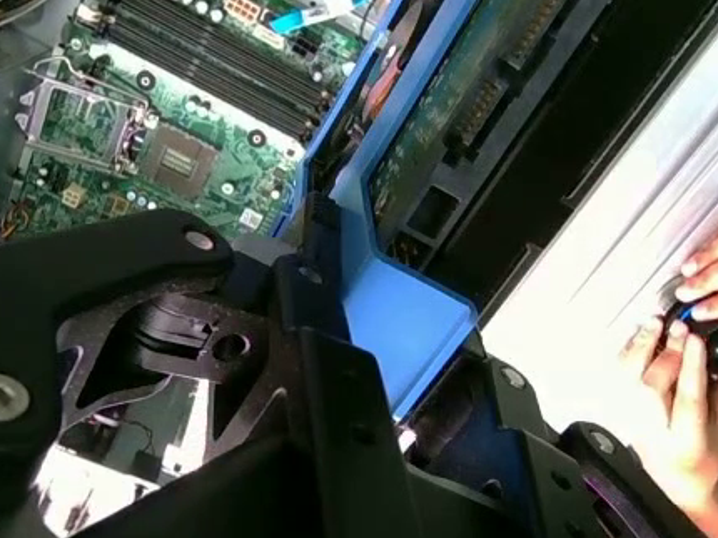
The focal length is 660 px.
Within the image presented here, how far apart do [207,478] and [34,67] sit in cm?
38.1

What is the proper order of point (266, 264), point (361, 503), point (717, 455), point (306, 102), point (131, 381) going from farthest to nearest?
1. point (717, 455)
2. point (306, 102)
3. point (266, 264)
4. point (131, 381)
5. point (361, 503)

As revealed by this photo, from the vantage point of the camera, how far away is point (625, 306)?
508mm

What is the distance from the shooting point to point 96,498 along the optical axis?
1.844 feet

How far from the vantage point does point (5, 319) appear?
0.074 meters

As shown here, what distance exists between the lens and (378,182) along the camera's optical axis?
15.4cm

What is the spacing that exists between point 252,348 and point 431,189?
0.049 m

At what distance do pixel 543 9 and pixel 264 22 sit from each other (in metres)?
0.294

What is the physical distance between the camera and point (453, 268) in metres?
0.136

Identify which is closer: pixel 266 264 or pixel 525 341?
pixel 266 264

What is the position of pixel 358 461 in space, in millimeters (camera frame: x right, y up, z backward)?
(0, -23, -77)

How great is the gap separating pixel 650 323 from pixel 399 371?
0.419 metres

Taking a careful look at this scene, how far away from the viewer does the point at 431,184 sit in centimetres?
13.2

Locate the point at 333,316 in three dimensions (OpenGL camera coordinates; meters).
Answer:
(-0.004, -0.008, -0.110)

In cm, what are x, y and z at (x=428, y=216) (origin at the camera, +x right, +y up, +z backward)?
(1.4, 1.0, -13.4)

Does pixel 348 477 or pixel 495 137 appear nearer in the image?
pixel 348 477

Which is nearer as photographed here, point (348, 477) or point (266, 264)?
point (348, 477)

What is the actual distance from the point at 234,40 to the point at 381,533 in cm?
36.9

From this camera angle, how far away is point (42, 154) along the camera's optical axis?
1.391ft

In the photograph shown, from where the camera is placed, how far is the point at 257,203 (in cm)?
44.3

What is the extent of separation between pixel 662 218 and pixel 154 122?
352 mm

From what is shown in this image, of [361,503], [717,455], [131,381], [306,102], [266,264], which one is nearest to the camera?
[361,503]

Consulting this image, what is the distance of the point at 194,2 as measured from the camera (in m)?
0.386
